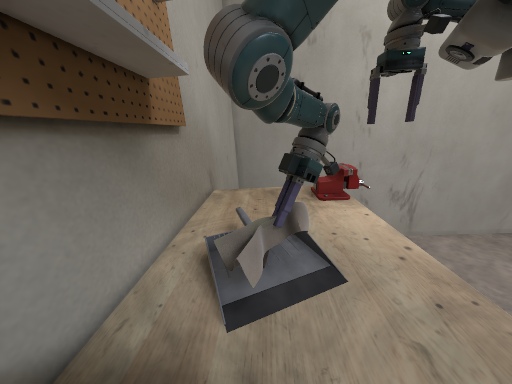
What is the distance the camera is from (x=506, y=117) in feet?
5.42

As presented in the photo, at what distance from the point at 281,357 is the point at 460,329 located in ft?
0.86

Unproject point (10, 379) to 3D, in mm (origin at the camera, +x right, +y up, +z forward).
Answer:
(-267, -204, 203)

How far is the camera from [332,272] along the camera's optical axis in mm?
383

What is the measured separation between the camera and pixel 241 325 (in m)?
0.29

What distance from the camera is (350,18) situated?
4.854 feet

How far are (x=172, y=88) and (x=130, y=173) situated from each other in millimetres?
306

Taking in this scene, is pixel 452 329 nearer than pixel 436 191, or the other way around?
pixel 452 329

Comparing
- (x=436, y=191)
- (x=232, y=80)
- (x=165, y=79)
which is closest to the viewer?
(x=232, y=80)

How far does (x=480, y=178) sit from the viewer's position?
5.991ft

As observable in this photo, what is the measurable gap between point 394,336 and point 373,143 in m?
1.88

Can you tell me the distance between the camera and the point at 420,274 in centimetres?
37.1

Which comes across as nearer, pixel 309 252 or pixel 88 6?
pixel 88 6

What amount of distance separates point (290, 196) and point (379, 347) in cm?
25.5

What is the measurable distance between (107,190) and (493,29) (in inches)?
23.42

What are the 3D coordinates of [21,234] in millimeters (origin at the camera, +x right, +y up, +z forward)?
(-273, -49, 217)

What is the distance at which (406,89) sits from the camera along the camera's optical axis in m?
1.62

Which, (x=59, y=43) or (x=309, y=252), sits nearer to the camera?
(x=59, y=43)

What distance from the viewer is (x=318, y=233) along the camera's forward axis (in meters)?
0.54

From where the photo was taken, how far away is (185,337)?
28.2 cm

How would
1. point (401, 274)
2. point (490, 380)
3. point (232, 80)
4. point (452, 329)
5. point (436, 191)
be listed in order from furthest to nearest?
point (436, 191) → point (401, 274) → point (452, 329) → point (490, 380) → point (232, 80)

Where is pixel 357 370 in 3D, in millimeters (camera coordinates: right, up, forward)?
(126, -221, 232)

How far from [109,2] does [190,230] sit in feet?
1.69
